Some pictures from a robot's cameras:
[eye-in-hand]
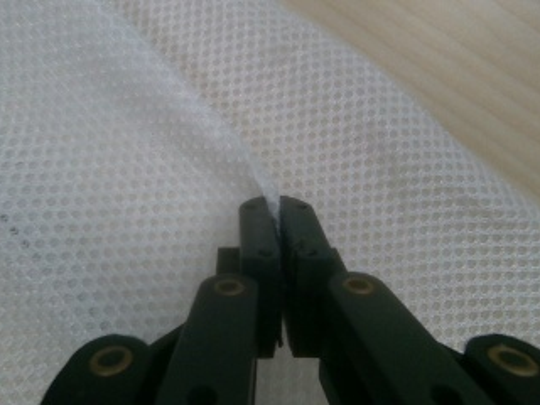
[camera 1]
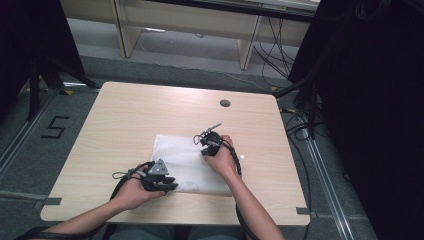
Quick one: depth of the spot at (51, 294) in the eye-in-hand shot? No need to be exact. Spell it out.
ten centimetres

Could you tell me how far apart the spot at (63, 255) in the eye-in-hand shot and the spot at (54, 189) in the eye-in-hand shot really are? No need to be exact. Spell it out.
two centimetres

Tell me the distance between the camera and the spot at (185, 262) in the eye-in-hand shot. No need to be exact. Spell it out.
ten centimetres

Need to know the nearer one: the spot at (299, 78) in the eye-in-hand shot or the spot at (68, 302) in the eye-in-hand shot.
the spot at (68, 302) in the eye-in-hand shot

